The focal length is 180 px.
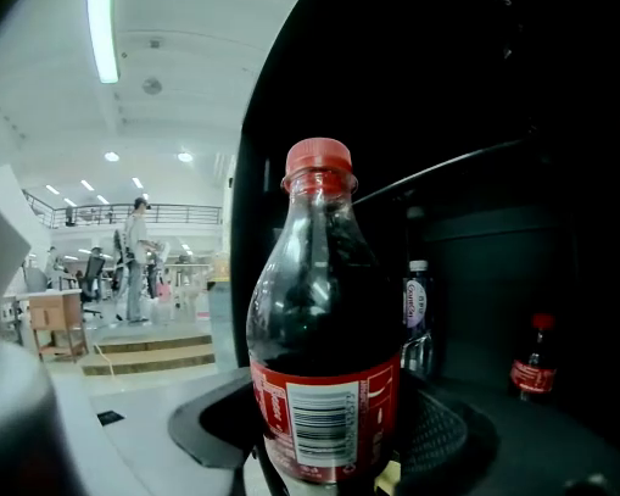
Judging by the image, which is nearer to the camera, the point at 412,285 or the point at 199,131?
the point at 412,285

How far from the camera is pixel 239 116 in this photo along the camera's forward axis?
2.244 meters

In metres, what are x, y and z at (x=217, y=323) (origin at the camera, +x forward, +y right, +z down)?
(1.186, -0.676, 0.521)

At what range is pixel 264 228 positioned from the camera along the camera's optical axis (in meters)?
0.217

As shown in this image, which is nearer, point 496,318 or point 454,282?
point 496,318

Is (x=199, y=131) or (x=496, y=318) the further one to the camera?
(x=199, y=131)

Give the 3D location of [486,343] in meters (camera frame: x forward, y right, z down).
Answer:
(0.178, 0.264, 0.134)

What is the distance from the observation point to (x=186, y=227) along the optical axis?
5.760 metres

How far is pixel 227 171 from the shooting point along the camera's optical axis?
645.9cm

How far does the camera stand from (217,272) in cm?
338.9

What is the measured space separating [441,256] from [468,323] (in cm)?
12.0

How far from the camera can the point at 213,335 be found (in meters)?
1.159

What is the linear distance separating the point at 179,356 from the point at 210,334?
45.3cm

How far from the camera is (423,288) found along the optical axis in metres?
0.245

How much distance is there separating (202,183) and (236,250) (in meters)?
7.312

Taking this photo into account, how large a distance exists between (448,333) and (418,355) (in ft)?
0.213

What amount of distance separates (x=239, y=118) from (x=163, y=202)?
190.69 inches

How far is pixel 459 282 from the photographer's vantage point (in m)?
0.235

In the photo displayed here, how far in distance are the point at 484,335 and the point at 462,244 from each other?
14.9cm

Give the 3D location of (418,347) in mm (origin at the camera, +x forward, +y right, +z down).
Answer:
(236, 173, 157)

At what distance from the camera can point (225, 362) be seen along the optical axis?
1.156 m

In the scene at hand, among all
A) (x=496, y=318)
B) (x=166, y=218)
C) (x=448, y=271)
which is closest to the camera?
(x=496, y=318)

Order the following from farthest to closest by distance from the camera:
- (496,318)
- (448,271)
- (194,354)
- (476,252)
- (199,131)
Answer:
1. (199,131)
2. (194,354)
3. (448,271)
4. (476,252)
5. (496,318)
